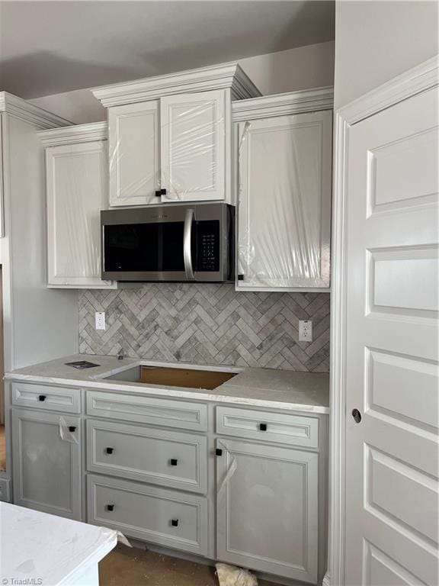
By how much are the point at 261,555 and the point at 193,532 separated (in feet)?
1.16

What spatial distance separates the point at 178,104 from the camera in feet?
7.80

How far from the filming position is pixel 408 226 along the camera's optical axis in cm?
150

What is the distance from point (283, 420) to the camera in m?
2.01

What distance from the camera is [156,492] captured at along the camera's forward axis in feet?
7.47

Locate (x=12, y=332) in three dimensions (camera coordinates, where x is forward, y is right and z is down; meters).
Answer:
(2.67, -1.23, 0.23)

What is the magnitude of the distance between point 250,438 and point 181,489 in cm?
47

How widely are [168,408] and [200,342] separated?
65cm

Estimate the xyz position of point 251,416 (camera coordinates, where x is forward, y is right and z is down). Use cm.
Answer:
(207, 15, 57)

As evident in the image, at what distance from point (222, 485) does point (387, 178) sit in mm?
1538

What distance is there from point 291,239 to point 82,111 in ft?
6.29

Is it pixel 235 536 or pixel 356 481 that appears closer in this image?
pixel 356 481

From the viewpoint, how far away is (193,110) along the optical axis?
2.35 meters

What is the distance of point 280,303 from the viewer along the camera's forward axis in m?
2.61

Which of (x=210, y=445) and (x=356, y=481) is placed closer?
(x=356, y=481)

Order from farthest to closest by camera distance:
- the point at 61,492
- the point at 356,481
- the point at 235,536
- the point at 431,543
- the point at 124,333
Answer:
the point at 124,333 → the point at 61,492 → the point at 235,536 → the point at 356,481 → the point at 431,543

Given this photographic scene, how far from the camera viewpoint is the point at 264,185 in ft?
7.59

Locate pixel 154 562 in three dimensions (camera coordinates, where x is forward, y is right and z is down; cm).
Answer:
(230, -33, 138)

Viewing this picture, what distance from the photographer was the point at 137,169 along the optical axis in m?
2.51

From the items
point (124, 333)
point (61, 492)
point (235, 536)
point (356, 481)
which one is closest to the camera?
point (356, 481)

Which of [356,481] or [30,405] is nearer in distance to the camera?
[356,481]

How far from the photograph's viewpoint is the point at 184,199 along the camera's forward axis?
2.38 m

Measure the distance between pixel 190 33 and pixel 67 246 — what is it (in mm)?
1422
